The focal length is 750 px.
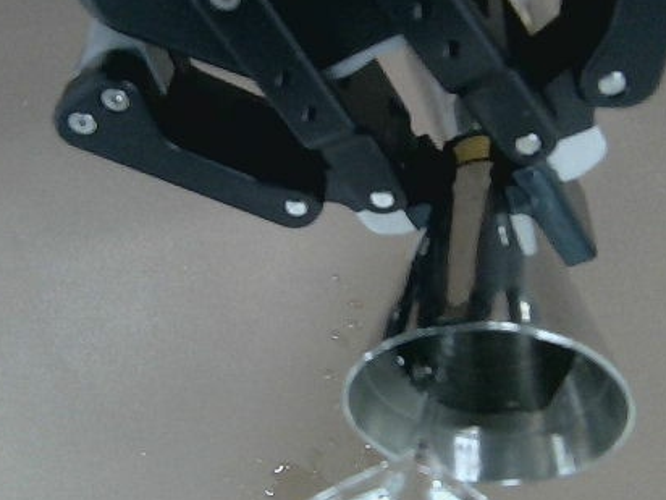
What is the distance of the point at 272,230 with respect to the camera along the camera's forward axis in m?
0.328

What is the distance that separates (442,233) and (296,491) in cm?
26.4

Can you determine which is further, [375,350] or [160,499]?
[160,499]

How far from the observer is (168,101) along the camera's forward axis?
15.0cm

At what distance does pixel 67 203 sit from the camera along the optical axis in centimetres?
34.9

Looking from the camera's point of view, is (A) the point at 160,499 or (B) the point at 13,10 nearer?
(B) the point at 13,10

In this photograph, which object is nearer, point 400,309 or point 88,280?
point 400,309

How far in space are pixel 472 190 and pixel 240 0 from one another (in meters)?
0.061

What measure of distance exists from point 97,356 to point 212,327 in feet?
0.223

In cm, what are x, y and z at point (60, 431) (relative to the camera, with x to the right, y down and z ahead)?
(-14.5, 9.6, 39.9)

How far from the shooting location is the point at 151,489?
1.301 feet

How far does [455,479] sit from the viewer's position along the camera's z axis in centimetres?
14.3

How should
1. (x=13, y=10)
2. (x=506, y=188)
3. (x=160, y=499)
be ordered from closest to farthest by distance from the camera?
(x=506, y=188) → (x=13, y=10) → (x=160, y=499)

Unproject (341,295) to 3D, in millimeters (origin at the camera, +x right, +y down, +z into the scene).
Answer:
(4, 20, 330)

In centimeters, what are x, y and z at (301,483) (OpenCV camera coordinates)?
(-1.6, 11.4, 37.2)

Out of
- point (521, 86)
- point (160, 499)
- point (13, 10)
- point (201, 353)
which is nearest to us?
point (521, 86)

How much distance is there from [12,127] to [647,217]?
278 millimetres

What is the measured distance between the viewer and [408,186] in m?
0.155

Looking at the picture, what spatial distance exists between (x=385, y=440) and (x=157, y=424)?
26.3cm

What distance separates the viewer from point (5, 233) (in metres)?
0.364

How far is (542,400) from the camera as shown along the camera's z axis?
0.142m

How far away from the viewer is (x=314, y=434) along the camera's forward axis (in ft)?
1.179

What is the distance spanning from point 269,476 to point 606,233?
0.200 m
